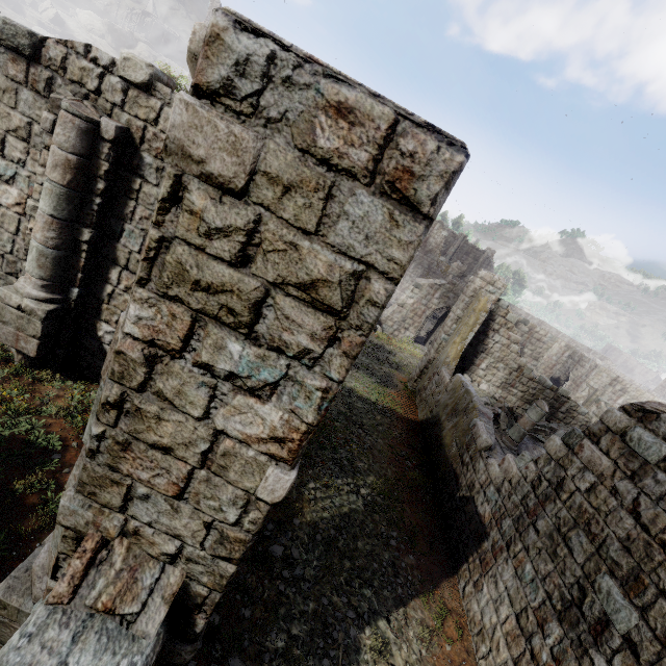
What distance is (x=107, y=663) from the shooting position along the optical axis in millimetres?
2139

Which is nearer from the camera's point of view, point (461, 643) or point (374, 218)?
point (374, 218)

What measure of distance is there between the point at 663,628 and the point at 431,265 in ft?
142

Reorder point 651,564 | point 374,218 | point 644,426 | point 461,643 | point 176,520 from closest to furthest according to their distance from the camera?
point 374,218 → point 176,520 → point 651,564 → point 644,426 → point 461,643

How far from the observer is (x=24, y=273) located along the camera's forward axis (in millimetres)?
7070

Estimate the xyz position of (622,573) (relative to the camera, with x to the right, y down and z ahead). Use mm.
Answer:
(4382, 3643, 5035)

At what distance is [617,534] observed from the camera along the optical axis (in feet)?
17.6

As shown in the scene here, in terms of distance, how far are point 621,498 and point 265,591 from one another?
6252mm

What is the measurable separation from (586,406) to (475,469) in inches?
603

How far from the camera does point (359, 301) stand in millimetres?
1761

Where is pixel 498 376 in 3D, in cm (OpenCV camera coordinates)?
(900, 234, 1806)

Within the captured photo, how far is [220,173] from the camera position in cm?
160

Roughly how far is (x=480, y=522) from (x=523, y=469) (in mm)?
1782

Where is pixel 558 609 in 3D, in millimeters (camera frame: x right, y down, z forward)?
(3808, 4670, 5629)

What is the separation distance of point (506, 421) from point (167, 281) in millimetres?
16437

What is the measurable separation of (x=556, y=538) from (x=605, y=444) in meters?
2.01

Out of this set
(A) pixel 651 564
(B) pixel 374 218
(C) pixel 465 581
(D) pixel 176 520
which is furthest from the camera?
(C) pixel 465 581

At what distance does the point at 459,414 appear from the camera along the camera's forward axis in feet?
39.4

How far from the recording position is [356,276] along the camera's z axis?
172cm

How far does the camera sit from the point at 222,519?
2297 millimetres

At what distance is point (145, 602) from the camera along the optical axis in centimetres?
238

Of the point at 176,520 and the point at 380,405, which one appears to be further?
the point at 380,405

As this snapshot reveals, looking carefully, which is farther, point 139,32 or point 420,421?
point 139,32
